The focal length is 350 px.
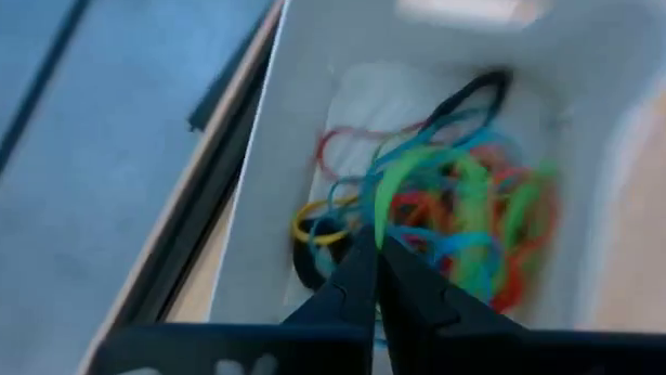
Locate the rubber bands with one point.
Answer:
(451, 211)

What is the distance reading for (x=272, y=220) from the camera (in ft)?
0.531

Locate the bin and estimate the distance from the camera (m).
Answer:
(311, 124), 0.183 m

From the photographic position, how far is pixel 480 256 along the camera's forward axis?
160mm

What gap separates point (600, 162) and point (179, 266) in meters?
0.219

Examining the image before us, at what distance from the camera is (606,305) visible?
0.174m

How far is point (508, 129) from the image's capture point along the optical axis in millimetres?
188

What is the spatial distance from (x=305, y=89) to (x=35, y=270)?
1.163 meters

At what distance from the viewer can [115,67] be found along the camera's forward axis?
3.219 ft

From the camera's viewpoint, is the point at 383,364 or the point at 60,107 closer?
the point at 383,364

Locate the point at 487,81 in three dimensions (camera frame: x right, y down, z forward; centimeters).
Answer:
(7.9, -5.4, 17.8)

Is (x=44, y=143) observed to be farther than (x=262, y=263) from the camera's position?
Yes

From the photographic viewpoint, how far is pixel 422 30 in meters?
0.167

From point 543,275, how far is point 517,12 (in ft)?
0.391

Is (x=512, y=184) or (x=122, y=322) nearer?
(x=512, y=184)

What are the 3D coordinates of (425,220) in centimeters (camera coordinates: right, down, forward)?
(4.6, 1.6, 17.4)

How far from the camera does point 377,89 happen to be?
20.2 centimetres

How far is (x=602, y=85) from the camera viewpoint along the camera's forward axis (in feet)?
0.477

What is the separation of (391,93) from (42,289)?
1.161m
